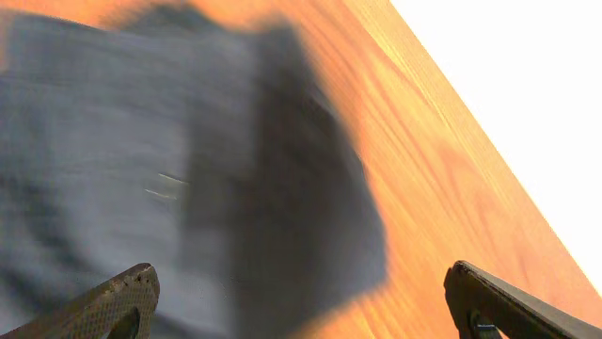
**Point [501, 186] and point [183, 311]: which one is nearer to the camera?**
point [183, 311]

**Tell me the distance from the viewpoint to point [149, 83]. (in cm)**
27.9

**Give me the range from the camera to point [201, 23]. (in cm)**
31.1

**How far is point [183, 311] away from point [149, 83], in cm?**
20.4

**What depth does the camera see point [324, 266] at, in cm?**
30.4

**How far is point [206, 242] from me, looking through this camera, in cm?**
27.4

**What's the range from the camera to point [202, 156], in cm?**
28.8

